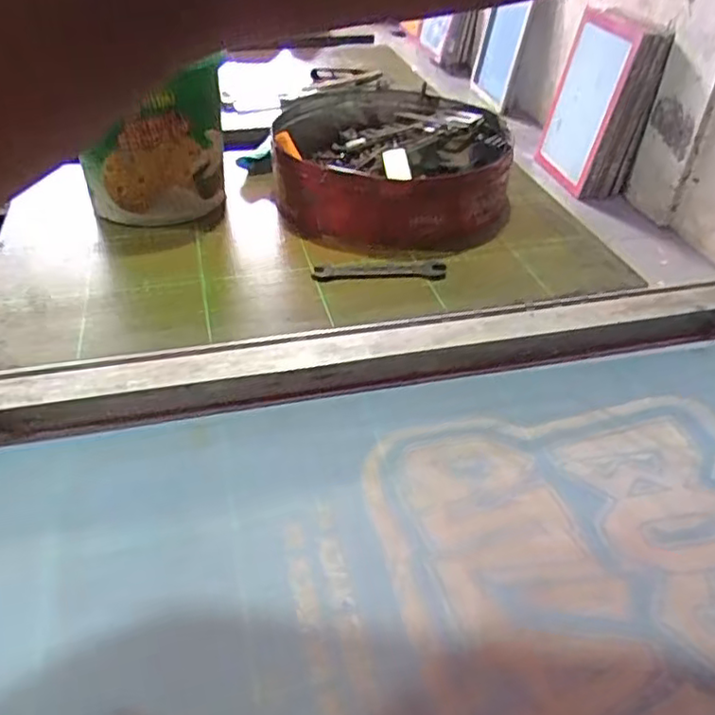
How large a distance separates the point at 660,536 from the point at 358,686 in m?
0.198

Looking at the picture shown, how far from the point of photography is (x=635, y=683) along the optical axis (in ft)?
1.043

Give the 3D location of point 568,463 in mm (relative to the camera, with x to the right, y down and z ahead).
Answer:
(139, 70, 426)

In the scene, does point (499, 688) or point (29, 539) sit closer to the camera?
point (499, 688)

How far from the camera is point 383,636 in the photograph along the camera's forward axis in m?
0.335

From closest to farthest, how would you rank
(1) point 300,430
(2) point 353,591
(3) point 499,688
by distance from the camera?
(3) point 499,688 → (2) point 353,591 → (1) point 300,430

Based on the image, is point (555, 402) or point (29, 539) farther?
point (555, 402)

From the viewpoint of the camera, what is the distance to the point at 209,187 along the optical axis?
0.688m

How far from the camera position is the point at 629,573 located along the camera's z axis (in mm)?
364

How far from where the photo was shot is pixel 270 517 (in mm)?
386

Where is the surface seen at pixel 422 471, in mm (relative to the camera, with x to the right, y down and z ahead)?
(42, 73, 418)

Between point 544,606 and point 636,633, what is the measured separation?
0.047 metres

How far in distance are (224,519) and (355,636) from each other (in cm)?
10.5

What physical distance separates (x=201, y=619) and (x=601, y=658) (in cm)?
20.5

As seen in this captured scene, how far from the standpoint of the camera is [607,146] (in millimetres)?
2600

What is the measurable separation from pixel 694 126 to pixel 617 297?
212.5 centimetres

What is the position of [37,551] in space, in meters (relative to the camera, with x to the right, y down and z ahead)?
(-0.182, 0.110, 0.369)

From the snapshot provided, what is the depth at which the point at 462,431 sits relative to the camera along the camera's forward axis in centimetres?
44.9

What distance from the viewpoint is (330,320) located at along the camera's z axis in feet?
1.829

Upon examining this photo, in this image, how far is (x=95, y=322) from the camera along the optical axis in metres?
0.533

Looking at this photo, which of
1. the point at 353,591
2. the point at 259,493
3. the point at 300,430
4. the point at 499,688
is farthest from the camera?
the point at 300,430

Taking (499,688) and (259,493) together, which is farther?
(259,493)

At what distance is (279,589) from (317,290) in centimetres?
30.0
